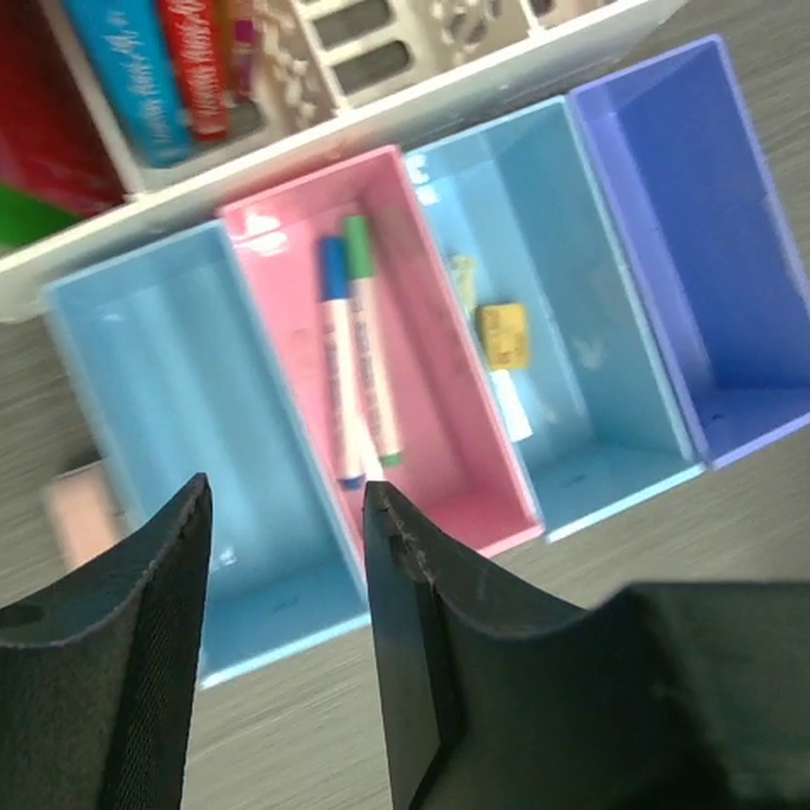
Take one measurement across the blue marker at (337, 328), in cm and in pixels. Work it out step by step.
True size ≈ 12.0 cm
Endpoints: (330, 239), (350, 488)
Size in the image = √((350 − 330)² + (488 − 239)²) = 250 px
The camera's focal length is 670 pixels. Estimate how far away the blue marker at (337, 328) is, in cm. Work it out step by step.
Distance = focal length × true size / size in the image = 670 × 12.0 / 250 = 32.2 cm
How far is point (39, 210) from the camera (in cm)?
22.8
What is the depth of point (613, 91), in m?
0.290
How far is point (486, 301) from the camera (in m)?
0.336
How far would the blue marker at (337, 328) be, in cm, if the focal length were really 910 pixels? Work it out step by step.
Distance = focal length × true size / size in the image = 910 × 12.0 / 250 = 43.7 cm
